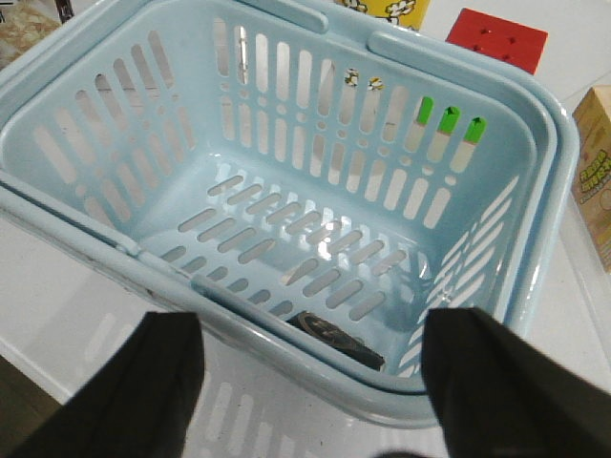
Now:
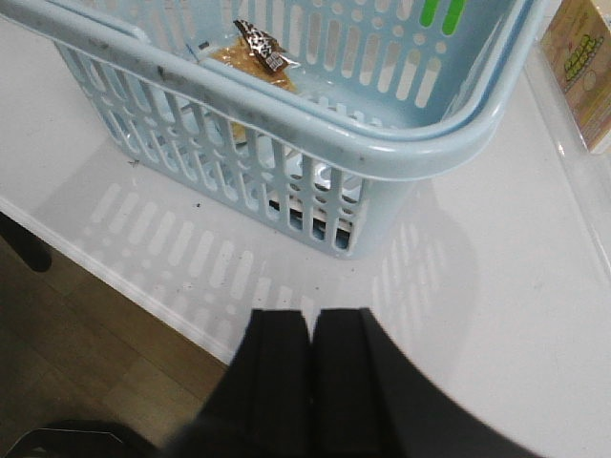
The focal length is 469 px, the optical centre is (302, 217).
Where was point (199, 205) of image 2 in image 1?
hidden
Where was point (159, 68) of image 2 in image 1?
[149, 290]
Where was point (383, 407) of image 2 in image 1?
on the gripper
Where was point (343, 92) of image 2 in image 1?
[347, 204]
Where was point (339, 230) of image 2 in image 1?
hidden
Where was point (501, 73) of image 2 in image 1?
[519, 289]
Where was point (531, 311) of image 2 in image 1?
out of view
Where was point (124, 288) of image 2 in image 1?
hidden
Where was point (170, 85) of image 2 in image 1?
[159, 302]
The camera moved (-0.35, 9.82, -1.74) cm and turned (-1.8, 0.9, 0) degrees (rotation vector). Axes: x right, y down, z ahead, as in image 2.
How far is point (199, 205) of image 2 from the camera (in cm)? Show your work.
In image 1: hidden, so can't triangulate
Depth ≈ 40.9 cm
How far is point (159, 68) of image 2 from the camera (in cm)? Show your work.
In image 1: (149, 290)
Lens distortion: small
Without the rotation = (149, 290) rotated by (1.8, -0.9, 0) degrees = (141, 275)
Parallax in y = 275 - 68 = 207 px
Pixels from centre = 275 - 217 = 58 px
Depth = (focal length × move down - pixels from centre × move ahead) / parallax = (469 × 9.82 - 58 × (-1.74)) / 207 = (4605.58 - (-100.92)) / 207 = 4706.5 / 207 = 22.7 cm
